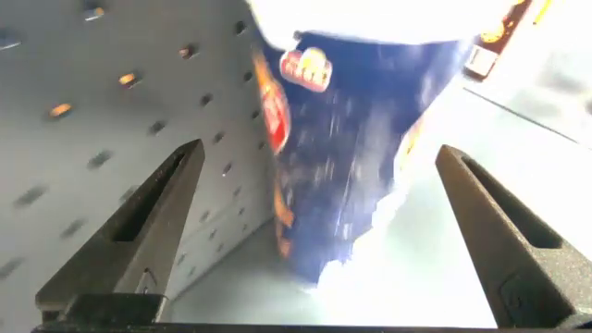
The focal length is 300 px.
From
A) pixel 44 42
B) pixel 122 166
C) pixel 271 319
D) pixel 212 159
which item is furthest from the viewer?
pixel 271 319

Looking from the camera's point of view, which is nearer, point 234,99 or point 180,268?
point 234,99

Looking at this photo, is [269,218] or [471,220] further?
[269,218]

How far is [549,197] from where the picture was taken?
27.9 centimetres

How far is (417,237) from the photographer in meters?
0.245

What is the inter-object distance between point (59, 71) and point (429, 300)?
24.1cm

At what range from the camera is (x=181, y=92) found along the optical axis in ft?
0.401

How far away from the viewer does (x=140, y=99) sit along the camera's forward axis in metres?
0.111

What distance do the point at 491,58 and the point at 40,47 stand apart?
0.421 meters

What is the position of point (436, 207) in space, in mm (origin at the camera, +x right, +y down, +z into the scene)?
(124, 33, 265)

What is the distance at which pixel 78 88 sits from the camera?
0.311 feet

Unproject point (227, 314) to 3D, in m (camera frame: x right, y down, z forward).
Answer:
(-0.046, 0.097, 0.202)

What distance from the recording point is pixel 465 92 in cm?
37.2

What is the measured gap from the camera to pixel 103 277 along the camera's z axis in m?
0.069

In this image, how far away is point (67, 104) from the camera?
95 mm

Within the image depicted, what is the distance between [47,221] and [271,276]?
0.471ft

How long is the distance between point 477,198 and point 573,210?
0.855 ft

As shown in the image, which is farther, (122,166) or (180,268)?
(180,268)

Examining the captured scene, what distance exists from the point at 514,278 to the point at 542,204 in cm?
25.5

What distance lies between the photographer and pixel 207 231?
19.1 centimetres

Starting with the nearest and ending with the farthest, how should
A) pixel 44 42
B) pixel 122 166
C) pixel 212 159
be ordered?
1. pixel 44 42
2. pixel 122 166
3. pixel 212 159

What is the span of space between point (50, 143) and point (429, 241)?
0.812 ft

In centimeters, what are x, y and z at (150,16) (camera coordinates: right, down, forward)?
(-4.7, -5.0, 9.8)
